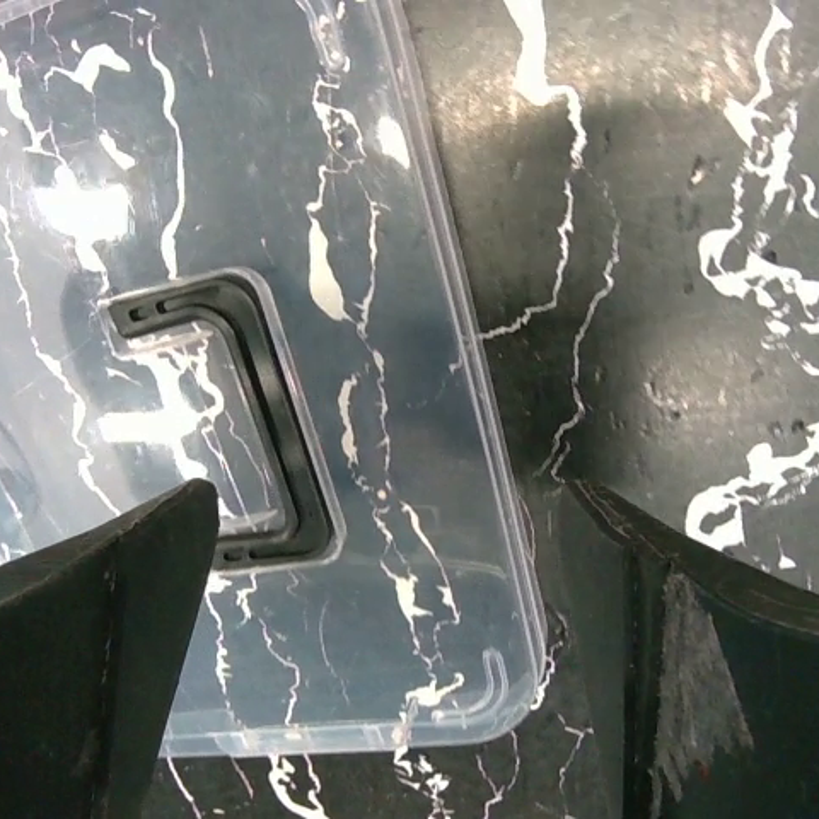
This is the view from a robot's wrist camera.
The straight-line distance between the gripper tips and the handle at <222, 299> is 6.5 cm.
